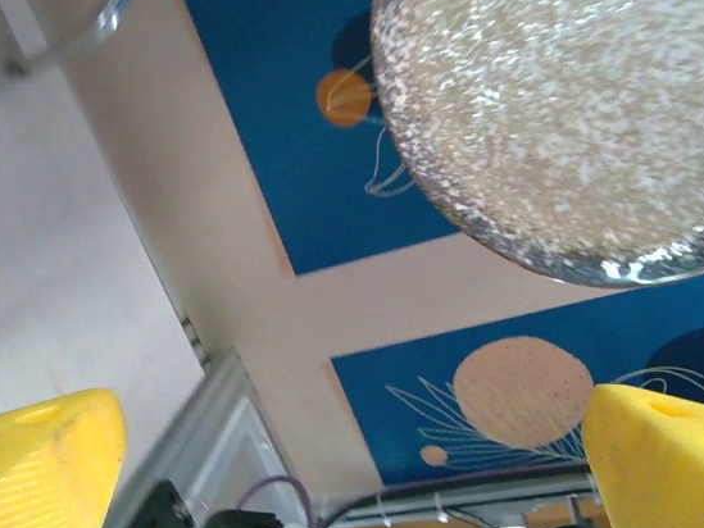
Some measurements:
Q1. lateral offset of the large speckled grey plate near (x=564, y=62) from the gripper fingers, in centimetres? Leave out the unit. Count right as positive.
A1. 13.0

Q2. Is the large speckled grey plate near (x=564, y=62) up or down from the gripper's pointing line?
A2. up

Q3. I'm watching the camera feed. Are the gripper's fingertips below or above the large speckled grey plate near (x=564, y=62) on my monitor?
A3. below

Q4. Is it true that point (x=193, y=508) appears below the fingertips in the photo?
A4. yes

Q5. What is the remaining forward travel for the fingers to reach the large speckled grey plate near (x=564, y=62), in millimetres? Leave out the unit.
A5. 247

